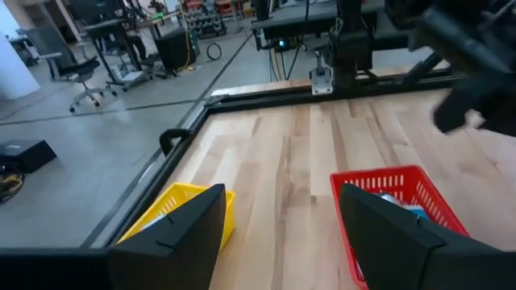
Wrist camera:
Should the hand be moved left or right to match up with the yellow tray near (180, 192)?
left
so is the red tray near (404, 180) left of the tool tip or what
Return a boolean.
false
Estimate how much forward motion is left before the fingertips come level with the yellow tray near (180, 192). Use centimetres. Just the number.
25.1
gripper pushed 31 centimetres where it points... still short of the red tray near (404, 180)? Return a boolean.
false
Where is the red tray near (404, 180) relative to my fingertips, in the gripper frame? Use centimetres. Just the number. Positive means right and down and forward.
(17.2, 9.8, 20.1)
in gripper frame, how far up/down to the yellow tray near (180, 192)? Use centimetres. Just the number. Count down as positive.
14.4
